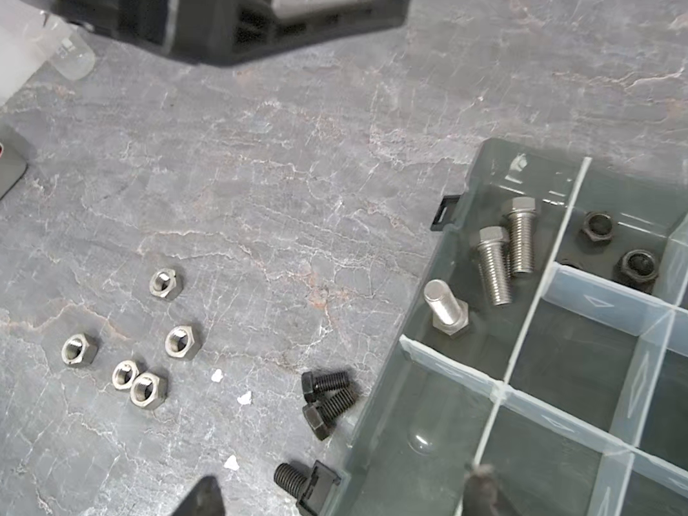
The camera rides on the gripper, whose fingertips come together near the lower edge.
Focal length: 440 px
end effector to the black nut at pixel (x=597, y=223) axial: 22 centimeters
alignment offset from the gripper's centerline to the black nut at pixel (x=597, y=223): 18 centimeters right, then 3 centimeters down
